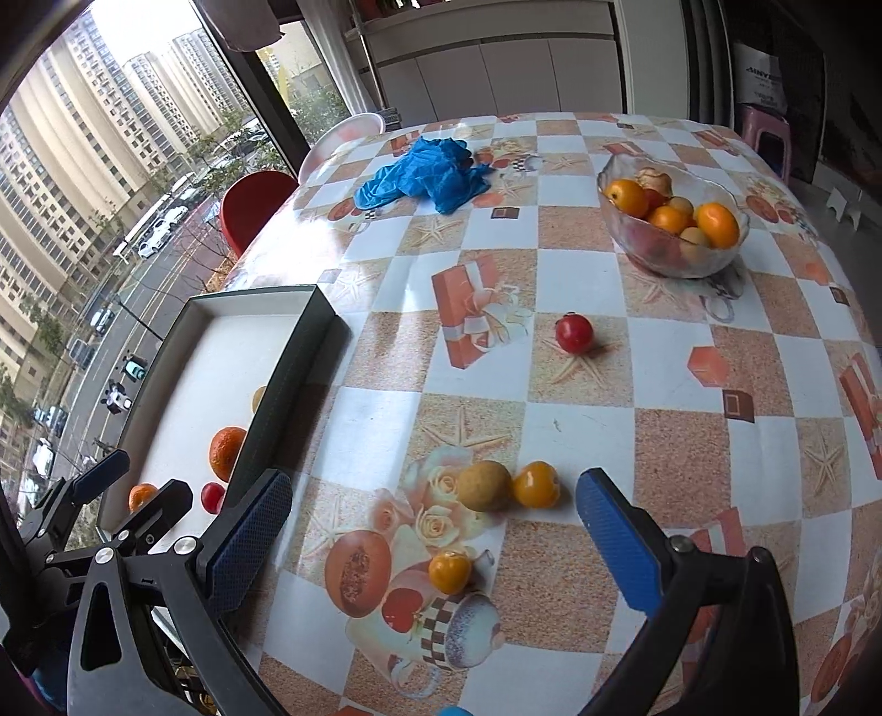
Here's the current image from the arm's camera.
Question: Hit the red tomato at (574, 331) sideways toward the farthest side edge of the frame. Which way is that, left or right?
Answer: left

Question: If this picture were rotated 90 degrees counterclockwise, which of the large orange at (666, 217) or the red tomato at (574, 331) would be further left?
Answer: the large orange

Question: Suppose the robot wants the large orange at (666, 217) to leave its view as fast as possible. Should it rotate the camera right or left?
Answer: left

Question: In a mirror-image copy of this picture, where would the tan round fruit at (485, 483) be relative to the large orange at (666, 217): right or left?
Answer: right

